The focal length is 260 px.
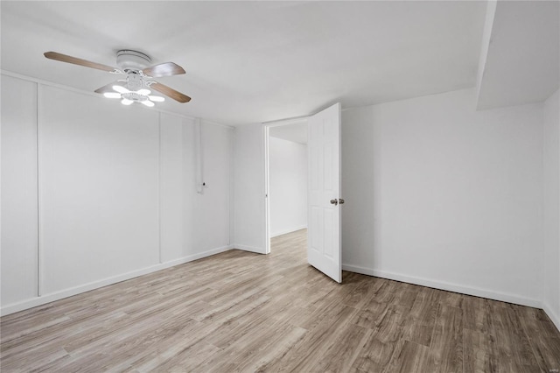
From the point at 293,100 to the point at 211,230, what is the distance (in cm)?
261

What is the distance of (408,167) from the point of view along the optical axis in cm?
320

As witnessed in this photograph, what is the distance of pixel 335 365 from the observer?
1.72 metres

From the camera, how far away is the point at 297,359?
1.79 metres

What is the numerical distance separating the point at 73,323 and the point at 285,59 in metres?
2.94

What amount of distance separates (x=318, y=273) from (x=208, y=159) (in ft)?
8.41

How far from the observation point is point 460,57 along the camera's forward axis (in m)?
2.13

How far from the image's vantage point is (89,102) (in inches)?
117

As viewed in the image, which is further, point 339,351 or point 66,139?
point 66,139

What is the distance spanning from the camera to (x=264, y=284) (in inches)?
124

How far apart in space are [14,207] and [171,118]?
6.74ft

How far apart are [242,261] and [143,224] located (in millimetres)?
1534

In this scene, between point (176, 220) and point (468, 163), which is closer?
point (468, 163)

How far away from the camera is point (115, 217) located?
321 cm

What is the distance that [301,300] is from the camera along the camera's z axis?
2.69 m

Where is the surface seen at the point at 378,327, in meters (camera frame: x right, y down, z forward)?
(0.82, 1.18, 2.17)

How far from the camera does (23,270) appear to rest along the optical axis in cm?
253

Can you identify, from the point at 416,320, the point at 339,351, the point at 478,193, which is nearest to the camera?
the point at 339,351

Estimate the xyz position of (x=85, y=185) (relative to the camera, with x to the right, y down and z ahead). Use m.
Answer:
(-2.21, -0.01, 2.94)

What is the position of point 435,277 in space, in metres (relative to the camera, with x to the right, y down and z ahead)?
(1.80, 1.06, 3.01)

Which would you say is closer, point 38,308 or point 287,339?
point 287,339

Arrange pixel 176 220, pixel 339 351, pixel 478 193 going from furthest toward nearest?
pixel 176 220 > pixel 478 193 > pixel 339 351

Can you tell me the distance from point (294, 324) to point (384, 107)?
2.75 meters
